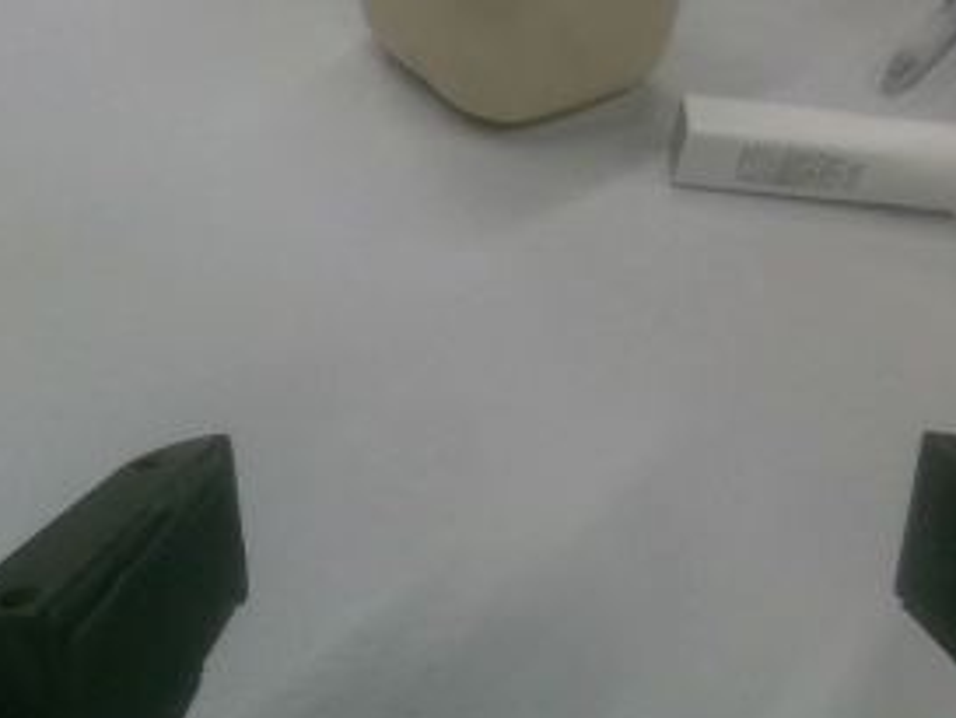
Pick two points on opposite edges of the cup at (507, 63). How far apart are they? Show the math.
Physical span ~ 8.0 cm
Edges: (400, 63), (656, 63)
Span in pixels = 656 - 400 = 256 px
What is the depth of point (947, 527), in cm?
8.6
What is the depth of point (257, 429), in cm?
16.0
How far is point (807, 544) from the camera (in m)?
0.156
